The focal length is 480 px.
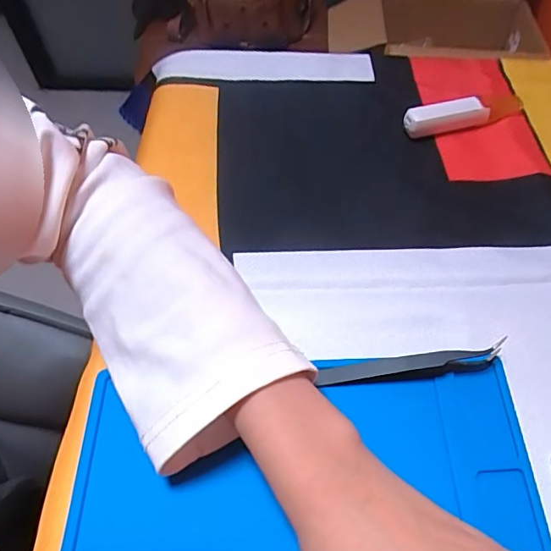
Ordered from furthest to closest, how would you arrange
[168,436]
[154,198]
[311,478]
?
[154,198], [168,436], [311,478]

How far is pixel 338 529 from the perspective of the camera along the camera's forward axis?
182 millimetres

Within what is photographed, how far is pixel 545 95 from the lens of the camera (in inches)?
17.25

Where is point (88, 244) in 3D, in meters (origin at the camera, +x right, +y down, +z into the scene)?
(-0.096, -0.013, 0.275)

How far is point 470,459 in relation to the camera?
0.232m

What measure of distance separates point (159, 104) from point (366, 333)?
30.8 cm

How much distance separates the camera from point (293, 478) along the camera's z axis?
0.194 m

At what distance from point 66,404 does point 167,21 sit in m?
0.893

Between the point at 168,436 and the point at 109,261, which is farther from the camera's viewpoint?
the point at 109,261

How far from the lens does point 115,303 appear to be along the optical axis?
0.853ft

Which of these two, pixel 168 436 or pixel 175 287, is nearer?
pixel 168 436

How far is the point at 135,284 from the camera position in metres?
0.256

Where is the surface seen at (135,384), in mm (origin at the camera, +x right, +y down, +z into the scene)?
(-68, 56, 244)

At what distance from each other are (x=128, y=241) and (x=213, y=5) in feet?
2.788

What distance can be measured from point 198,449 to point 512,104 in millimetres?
373

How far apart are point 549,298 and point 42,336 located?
0.423 m

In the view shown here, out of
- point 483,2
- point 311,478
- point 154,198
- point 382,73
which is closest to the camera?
point 311,478

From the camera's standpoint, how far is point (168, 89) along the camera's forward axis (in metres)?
0.459

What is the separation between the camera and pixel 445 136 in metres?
0.404

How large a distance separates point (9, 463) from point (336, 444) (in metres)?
0.436

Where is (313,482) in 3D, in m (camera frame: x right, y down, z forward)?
(0.016, 0.087, 0.191)

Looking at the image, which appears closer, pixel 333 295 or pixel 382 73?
pixel 333 295

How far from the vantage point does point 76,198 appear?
0.922 ft
